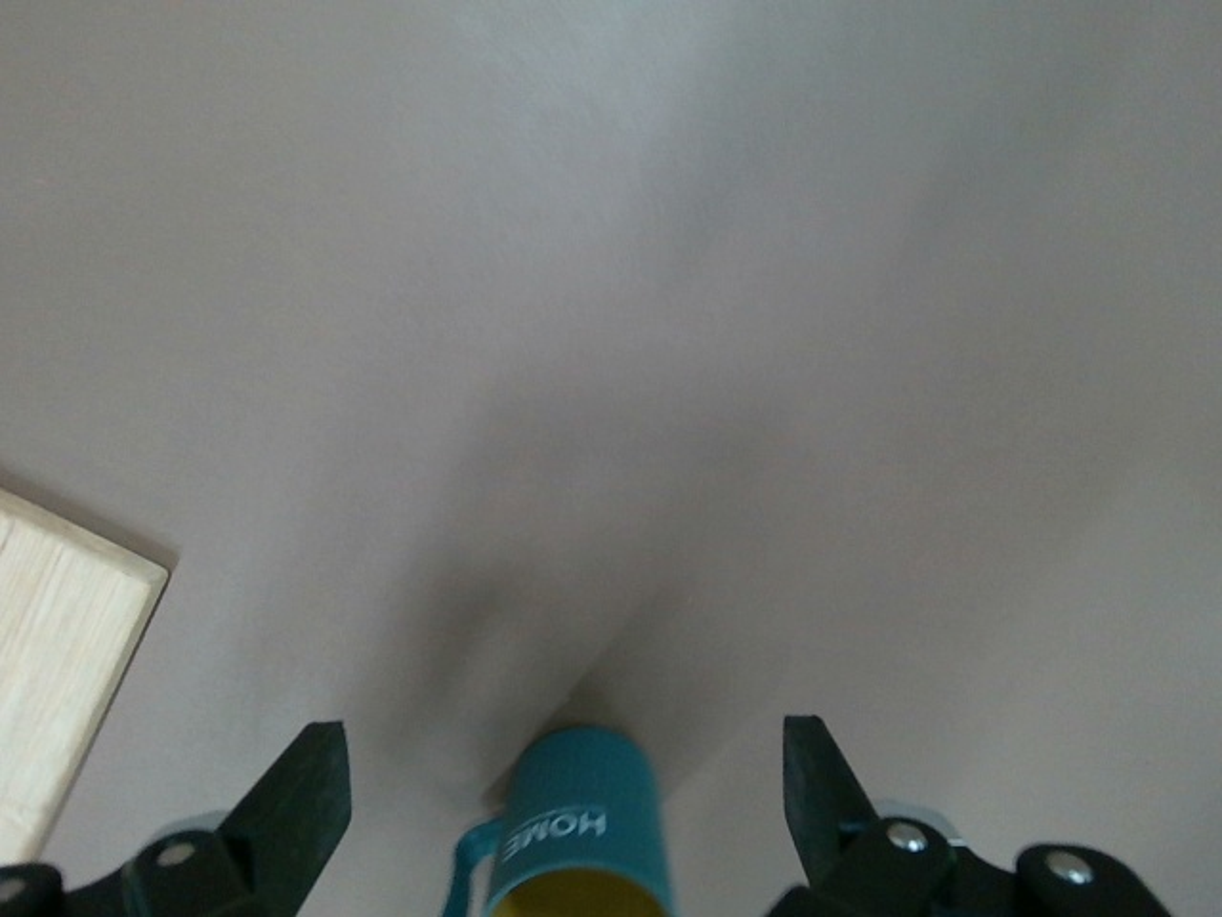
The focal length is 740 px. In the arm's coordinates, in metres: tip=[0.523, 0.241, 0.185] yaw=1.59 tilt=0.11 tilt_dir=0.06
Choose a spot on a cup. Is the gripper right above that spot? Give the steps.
Cup: at (575, 841)
Going straight down, the gripper lands at: (586, 502)
Error right in the image ≈ -0.005 m
Error up in the image ≈ -0.113 m
Image right, in the arm's axes = (cos(yaw), sin(yaw)) = (cos(1.59), sin(1.59)) = (-0.019, 1.000)
Image up, in the arm's axes = (-sin(yaw), cos(yaw)) = (-1.000, -0.019)
Move = error right × image right + error up × image up = -0.005 × (-0.019, 1.000) + (-0.113) × (-1.000, -0.019) = (0.113, -0.003) m
Target = tip + move = (0.523, 0.241) + (0.113, -0.003) = (0.636, 0.238) m
Length of the move = √(0.113² + (-0.003)²) = 0.113 m
Lined up (within 0.02 m)? 0.113 ≥ 0.02, so no
